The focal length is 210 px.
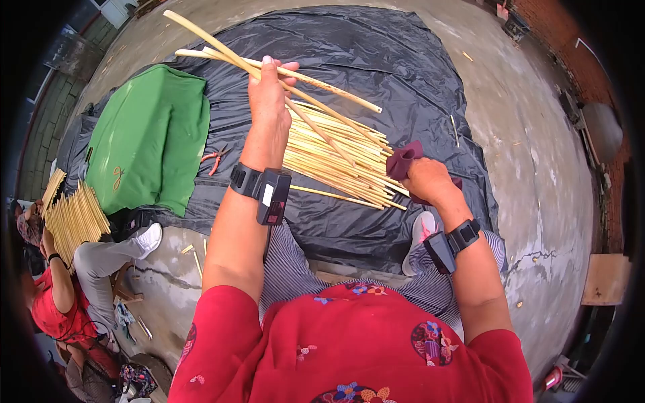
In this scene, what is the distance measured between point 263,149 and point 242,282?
6.92 inches

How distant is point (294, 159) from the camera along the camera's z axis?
0.77 metres

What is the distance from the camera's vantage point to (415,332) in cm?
21.1

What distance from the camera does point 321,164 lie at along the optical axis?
0.77 meters

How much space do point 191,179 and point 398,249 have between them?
930 mm

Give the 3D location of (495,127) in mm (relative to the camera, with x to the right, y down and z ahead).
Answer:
(1071, -506, 863)

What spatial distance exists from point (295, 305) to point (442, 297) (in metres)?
0.29

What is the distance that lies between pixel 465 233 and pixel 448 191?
0.235 feet

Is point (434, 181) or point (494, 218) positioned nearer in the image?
point (434, 181)

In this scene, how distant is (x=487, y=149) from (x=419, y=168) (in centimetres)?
91.7

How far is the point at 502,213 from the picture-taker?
788mm

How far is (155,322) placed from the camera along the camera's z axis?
2.434 feet

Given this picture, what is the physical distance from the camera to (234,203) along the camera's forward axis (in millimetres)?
249

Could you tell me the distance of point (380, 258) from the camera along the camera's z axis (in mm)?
750

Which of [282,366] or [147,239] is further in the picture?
[147,239]

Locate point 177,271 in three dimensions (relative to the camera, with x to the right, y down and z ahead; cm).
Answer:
(-68.7, 29.3, 77.8)

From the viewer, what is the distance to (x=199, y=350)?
141 millimetres

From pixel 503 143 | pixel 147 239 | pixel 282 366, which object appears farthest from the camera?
pixel 503 143

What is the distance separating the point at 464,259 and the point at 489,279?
60 millimetres

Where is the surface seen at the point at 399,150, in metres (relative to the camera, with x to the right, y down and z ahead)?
(0.135, -0.103, 0.336)

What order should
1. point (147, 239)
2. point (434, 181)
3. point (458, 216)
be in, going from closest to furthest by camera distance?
1. point (458, 216)
2. point (434, 181)
3. point (147, 239)

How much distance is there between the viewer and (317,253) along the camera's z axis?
76.6cm

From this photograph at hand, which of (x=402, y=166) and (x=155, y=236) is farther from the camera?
(x=155, y=236)
